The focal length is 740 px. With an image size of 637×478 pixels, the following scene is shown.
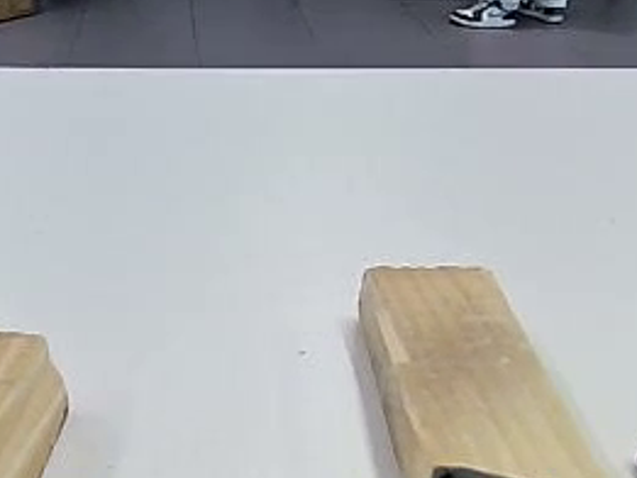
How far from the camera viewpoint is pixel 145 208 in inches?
11.32

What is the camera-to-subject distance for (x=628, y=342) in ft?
0.751

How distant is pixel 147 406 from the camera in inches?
7.39

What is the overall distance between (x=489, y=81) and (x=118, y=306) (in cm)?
25.3

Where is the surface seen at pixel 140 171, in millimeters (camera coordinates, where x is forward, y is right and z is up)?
(313, -74, 27)

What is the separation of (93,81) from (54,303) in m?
0.192

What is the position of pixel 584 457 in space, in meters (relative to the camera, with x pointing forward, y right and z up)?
(0.165, 0.059, -0.048)

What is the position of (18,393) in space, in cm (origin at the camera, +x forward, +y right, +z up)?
(15.8, -6.7, -3.4)

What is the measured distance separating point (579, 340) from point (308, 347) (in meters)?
0.081

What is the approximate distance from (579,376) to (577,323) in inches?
1.05

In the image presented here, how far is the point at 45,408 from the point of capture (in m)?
0.166

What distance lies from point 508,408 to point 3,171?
0.751ft

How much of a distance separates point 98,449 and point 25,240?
117 millimetres

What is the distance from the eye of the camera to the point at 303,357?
21.1cm

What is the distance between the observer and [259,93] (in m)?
0.388

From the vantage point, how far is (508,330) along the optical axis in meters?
0.206

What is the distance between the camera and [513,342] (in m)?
0.202

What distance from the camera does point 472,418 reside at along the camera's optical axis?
0.173 meters
